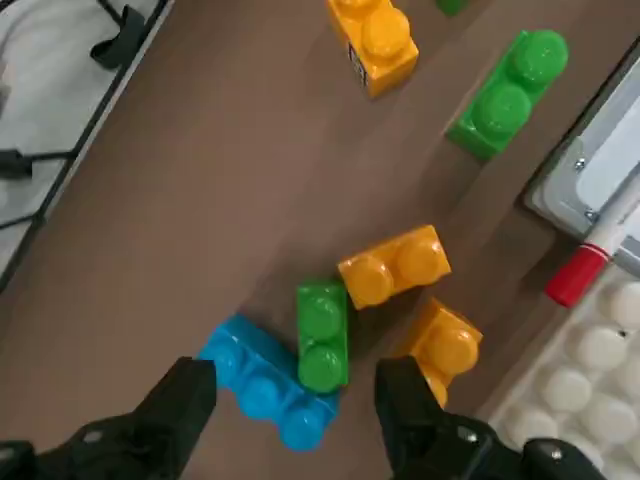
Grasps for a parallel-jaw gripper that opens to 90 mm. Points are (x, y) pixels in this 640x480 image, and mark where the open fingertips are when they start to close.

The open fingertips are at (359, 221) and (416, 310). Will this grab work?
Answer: Yes

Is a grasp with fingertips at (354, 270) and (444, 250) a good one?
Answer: No

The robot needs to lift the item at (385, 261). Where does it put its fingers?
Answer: [[375, 227], [406, 301]]

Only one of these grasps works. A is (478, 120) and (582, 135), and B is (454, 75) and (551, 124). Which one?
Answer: B

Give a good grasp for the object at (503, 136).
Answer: [[467, 75], [539, 124]]

